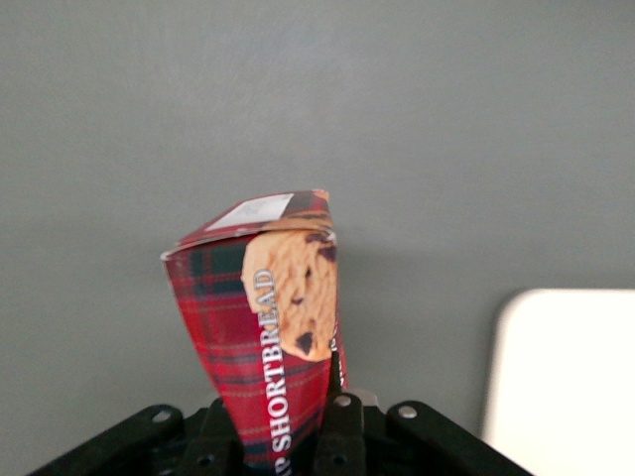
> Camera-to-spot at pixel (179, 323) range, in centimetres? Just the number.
25
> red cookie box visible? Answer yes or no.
Yes.
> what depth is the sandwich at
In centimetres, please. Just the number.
Not in this picture.
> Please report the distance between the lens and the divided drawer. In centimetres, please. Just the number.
Can't see any divided drawer.
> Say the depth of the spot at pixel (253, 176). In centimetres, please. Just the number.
24
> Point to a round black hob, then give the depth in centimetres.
No round black hob visible.
